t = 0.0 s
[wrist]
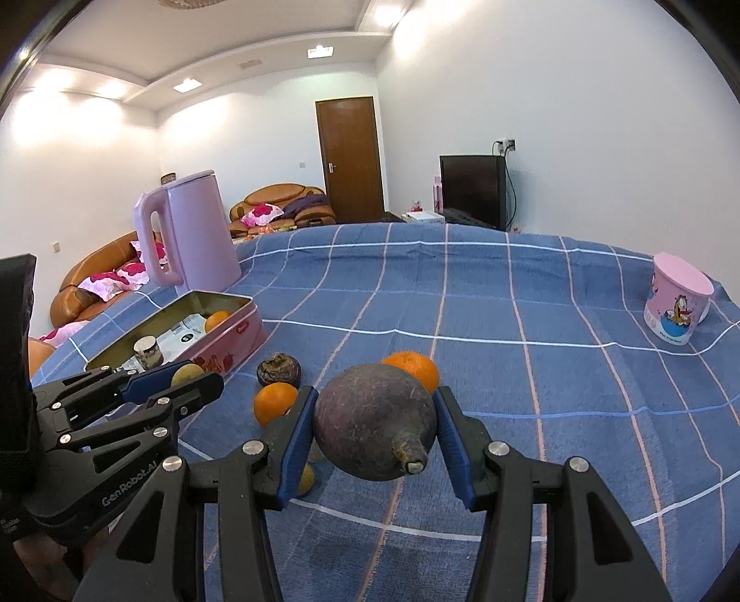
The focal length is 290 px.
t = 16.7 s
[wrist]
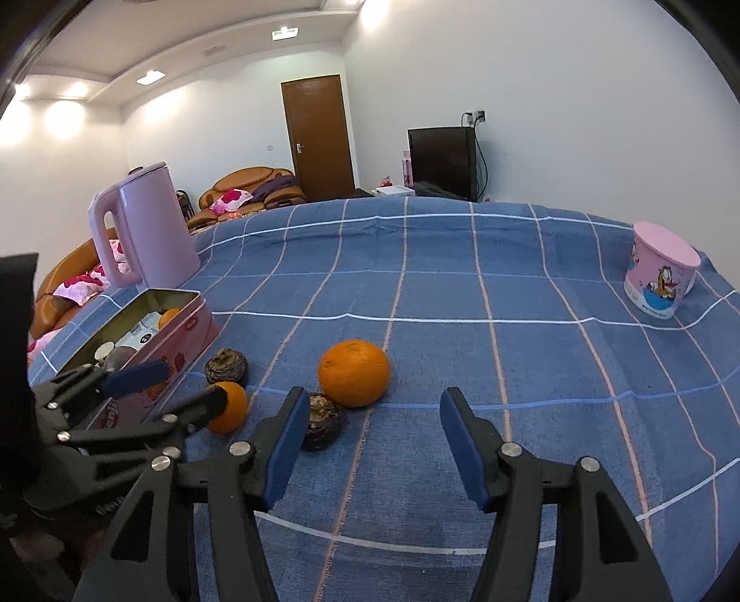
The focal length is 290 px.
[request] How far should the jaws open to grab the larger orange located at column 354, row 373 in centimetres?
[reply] 4.6cm.
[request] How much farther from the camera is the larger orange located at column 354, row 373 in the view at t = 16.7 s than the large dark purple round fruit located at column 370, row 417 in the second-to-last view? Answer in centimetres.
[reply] 7.6cm.
